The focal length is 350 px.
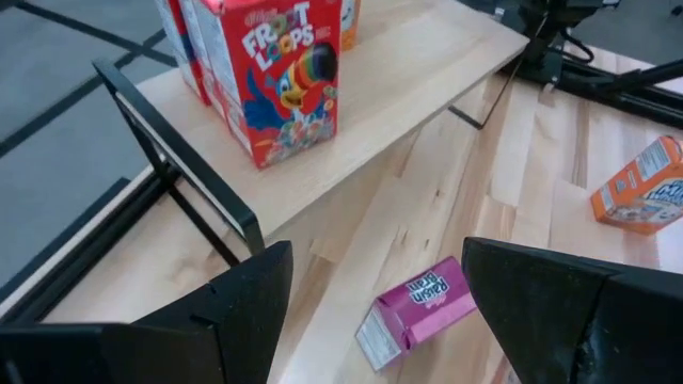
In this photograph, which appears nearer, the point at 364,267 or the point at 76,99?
the point at 364,267

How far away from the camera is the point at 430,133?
1.724 ft

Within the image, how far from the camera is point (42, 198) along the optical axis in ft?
4.213

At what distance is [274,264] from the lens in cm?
8.8

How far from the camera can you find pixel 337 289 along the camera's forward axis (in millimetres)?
372

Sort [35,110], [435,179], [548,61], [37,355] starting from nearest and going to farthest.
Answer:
[37,355], [435,179], [548,61], [35,110]

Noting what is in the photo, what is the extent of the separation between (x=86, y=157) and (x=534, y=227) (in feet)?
5.378

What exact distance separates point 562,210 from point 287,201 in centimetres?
39.8

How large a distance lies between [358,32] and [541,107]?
0.384 m

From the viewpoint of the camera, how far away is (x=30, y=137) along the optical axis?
1434 mm

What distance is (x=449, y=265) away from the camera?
0.869ft

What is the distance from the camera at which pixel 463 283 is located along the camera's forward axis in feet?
0.845

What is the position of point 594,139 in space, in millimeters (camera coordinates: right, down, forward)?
(408, -90, 556)

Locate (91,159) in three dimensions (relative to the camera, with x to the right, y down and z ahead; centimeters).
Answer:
(-104.3, -14.4, 140.5)

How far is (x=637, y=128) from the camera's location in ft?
1.912

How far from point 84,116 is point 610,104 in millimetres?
1891

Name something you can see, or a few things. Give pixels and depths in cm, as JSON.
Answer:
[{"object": "magenta box", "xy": [415, 313], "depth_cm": 23.9}]

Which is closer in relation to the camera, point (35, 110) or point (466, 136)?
point (466, 136)
